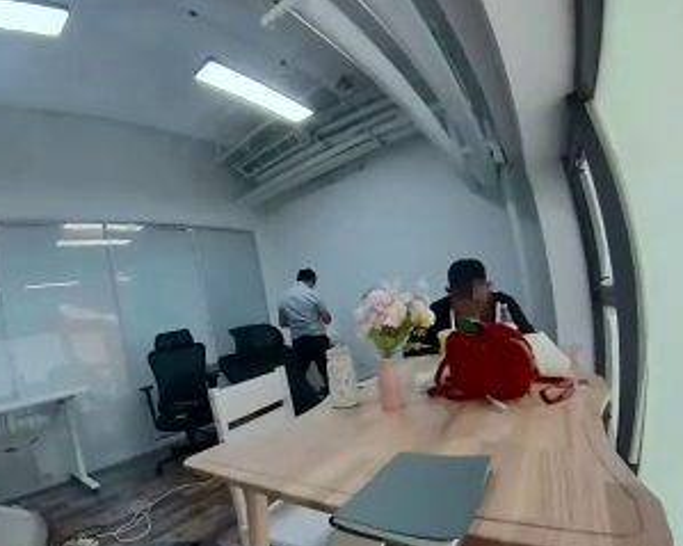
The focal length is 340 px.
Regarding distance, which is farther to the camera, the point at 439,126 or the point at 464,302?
the point at 439,126

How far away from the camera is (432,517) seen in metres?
0.34

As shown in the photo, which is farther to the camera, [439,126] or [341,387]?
[439,126]

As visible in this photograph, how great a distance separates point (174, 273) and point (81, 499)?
2606 mm

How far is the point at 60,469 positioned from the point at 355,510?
2.87m

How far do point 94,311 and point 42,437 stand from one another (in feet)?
4.23

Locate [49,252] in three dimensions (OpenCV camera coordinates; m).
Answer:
(-2.513, -0.355, 2.367)

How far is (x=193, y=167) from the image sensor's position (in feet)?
13.56

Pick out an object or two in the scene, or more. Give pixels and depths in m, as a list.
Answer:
- notebook [423, 496]: 0.388 m

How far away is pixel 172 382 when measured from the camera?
2499 millimetres

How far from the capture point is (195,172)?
4141mm

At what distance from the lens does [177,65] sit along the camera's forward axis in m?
2.75

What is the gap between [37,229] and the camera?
232.3 cm

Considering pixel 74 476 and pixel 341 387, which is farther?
pixel 74 476

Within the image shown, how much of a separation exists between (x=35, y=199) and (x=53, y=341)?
4.428 ft

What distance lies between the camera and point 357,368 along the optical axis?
13.670 feet

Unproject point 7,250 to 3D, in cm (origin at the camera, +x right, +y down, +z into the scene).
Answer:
(-269.2, -40.3, 203.3)

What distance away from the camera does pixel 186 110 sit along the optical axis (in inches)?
134.14
